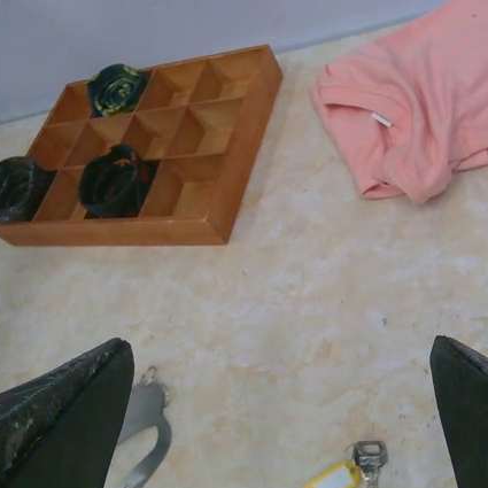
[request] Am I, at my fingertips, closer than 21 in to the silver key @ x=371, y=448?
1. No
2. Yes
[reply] 2
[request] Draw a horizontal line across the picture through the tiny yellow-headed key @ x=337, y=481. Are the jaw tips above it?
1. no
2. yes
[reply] 2
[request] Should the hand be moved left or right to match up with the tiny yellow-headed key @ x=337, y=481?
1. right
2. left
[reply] 1
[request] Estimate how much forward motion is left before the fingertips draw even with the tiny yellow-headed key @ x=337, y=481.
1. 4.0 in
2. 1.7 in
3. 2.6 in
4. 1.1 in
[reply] 2
